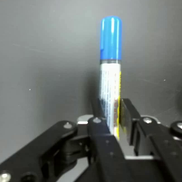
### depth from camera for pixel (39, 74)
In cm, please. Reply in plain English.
Measured from the camera, pixel (39, 74) is 27.1 cm away.

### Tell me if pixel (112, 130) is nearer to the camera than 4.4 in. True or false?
false

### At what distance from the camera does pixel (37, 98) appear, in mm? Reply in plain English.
The depth of pixel (37, 98) is 270 mm.

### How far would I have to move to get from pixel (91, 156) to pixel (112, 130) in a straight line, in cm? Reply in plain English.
The distance from pixel (91, 156) to pixel (112, 130) is 5.9 cm.

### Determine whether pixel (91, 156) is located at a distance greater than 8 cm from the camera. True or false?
true

